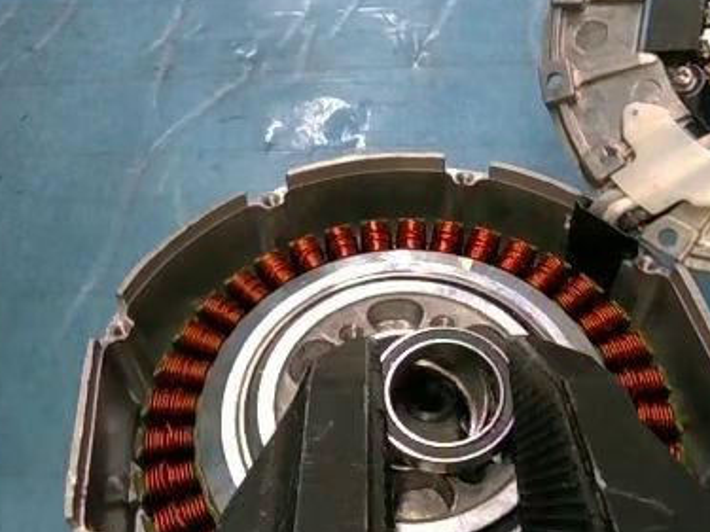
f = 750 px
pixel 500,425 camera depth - 9.4 centimetres
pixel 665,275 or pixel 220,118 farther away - Pixel 220,118
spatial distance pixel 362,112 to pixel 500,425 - 13.1 centimetres
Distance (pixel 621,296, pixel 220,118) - 13.0 centimetres
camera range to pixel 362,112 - 20.7 centimetres
